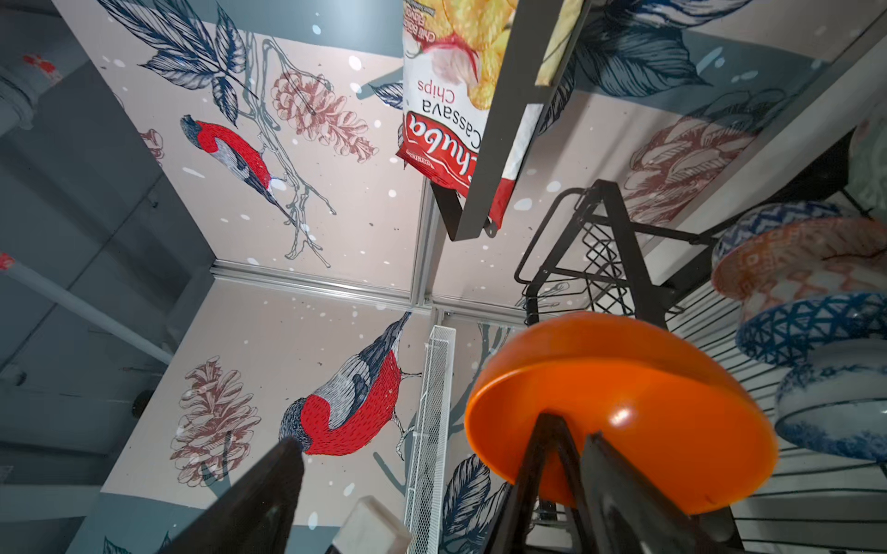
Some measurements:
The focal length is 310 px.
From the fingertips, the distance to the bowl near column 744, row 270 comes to 35.3 centimeters.
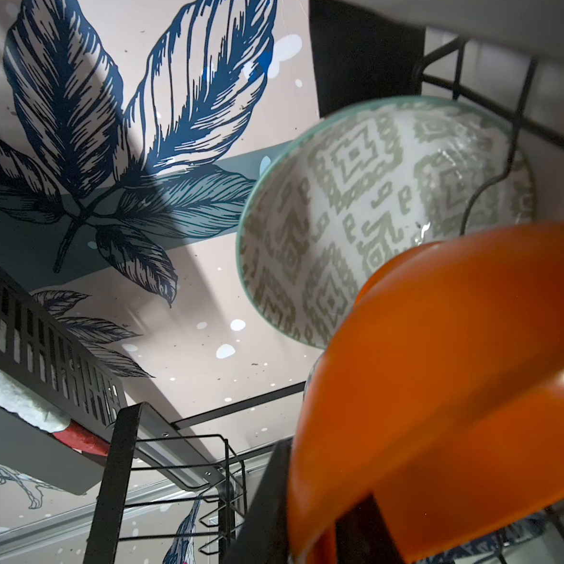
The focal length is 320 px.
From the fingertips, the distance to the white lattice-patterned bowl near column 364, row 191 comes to 11.6 centimeters.
